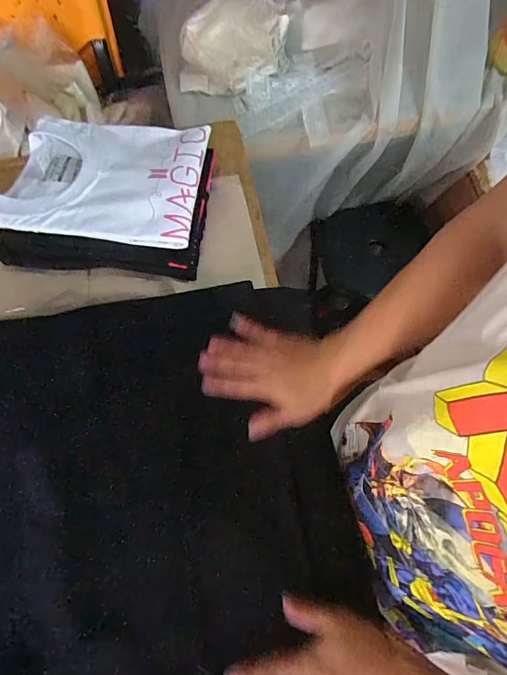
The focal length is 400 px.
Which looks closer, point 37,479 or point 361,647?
point 361,647

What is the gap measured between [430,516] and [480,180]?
0.88 m

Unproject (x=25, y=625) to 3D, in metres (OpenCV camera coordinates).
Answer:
(-0.234, 0.297, 0.393)

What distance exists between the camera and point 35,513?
0.45m

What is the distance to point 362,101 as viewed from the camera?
0.82 meters

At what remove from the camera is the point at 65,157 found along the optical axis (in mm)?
572

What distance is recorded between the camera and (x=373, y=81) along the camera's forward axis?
0.86m

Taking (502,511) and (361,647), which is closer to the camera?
(502,511)

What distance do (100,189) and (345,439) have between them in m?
0.47

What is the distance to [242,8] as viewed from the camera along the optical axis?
0.78 meters

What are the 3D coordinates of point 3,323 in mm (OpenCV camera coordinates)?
(-339, -19, 540)

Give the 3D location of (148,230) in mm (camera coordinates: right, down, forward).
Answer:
(-135, -137, 520)

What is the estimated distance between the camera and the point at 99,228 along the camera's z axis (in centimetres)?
52.6

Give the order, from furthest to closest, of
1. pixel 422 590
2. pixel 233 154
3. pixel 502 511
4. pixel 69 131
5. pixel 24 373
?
pixel 233 154, pixel 69 131, pixel 24 373, pixel 422 590, pixel 502 511

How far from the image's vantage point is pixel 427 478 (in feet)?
0.99

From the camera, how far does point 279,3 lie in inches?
30.61

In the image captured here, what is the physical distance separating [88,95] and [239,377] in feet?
2.76

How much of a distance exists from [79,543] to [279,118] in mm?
801

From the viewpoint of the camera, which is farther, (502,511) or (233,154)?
(233,154)

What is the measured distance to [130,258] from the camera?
56.6 cm

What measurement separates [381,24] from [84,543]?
1005 millimetres

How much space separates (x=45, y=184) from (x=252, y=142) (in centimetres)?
40.2

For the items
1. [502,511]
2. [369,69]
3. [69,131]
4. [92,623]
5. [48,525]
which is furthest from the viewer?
[369,69]
